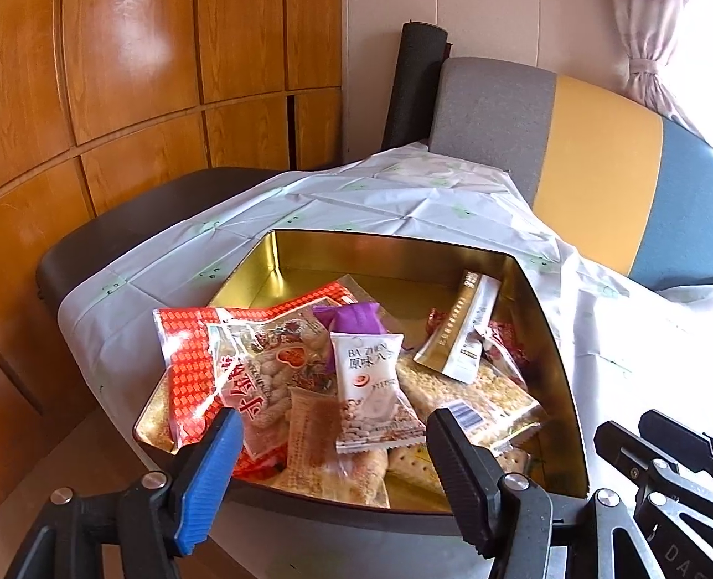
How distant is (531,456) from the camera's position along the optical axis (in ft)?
0.608

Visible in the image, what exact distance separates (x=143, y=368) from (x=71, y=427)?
0.783 meters

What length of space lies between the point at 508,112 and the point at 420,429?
104.4cm

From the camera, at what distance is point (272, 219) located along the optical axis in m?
0.515

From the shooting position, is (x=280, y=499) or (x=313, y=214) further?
(x=313, y=214)

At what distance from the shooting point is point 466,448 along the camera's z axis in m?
0.084

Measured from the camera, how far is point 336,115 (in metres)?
1.379

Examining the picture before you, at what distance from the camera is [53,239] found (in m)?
0.530

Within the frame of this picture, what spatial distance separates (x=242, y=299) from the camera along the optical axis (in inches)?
12.65

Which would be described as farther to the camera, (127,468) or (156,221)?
(127,468)

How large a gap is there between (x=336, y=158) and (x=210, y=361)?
142.1cm

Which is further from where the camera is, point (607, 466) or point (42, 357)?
point (42, 357)

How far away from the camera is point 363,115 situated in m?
1.390

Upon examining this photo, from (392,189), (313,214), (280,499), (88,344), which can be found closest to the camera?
(280,499)

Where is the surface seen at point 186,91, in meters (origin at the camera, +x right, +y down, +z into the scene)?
(-0.443, -0.551, 0.725)

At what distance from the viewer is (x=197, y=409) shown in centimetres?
21.8

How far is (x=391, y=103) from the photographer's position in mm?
1136

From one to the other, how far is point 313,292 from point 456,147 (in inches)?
34.92

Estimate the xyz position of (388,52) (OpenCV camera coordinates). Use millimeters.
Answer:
(152, -998, 1174)

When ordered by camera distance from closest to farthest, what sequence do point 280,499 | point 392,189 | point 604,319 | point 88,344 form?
1. point 280,499
2. point 88,344
3. point 604,319
4. point 392,189

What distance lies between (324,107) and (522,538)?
148.7 cm

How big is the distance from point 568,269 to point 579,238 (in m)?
0.632

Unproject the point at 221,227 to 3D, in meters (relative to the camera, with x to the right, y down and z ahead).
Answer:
(-0.209, -0.101, 0.497)
